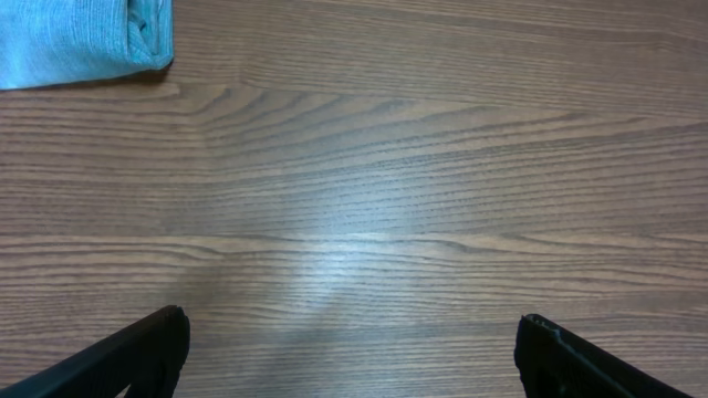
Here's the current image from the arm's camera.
> How far does the hand need to go straight ahead to be even with the cloth near x=72, y=40, in centimetres?
Roughly 18.3 cm
> Work out how much the end effector should move sideways and vertically to point at the cloth near x=72, y=40. Use centimetres.
18.4 cm left; 6.4 cm up
